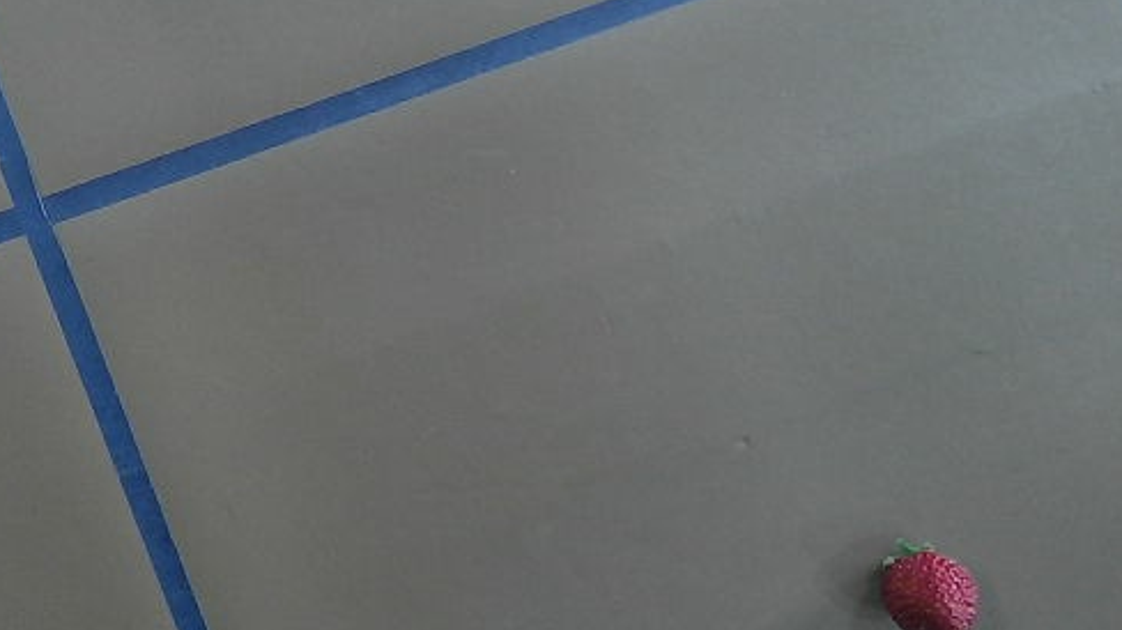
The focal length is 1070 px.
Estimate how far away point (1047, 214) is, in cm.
38.3
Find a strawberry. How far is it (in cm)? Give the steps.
Position in the image: (930, 594)
Opposite edges: (896, 625), (958, 563)
Size in the image = √((958 − 896)² + (625 − 563)²) = 88 px
True size ≈ 3.0 cm
Distance from the camera = focal length × true size ÷ size in the image = 1070 × 3.0 ÷ 88 = 36.5 cm
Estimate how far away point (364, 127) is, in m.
0.367
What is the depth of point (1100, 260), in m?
0.385
